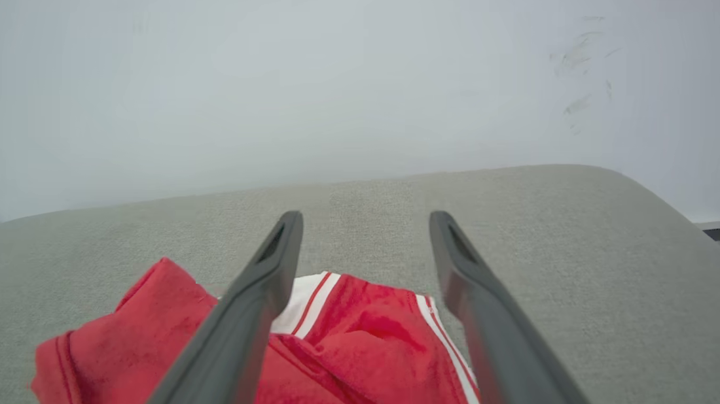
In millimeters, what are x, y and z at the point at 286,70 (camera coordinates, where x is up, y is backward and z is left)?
(233, -566, 131)

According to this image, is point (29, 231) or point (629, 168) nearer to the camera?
point (29, 231)

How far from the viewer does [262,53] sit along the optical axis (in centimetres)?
55.2

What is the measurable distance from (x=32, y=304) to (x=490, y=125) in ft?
2.326

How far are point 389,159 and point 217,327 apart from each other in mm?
602

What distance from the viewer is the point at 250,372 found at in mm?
66

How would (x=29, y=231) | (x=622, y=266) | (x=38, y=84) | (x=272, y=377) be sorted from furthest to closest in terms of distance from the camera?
1. (x=38, y=84)
2. (x=29, y=231)
3. (x=622, y=266)
4. (x=272, y=377)

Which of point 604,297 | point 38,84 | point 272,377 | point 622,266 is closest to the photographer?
point 272,377

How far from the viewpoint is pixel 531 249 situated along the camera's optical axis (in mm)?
308

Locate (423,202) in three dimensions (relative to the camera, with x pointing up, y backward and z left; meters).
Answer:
(0.000, -0.399, -0.079)

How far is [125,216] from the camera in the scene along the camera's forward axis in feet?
1.567

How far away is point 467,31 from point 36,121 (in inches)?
34.09

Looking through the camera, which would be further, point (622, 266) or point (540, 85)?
point (540, 85)

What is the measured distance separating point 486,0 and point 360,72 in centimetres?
22.8

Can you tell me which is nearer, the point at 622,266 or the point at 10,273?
the point at 622,266

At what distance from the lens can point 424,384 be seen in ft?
0.614

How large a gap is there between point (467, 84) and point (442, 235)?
1.792 feet

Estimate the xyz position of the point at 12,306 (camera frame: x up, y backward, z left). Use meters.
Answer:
(-0.115, -0.331, 0.381)

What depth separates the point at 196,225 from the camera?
420mm

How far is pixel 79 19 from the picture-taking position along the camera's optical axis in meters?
0.533

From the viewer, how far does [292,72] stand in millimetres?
568

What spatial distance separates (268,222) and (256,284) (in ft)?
1.092

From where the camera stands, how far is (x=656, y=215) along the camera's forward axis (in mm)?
344
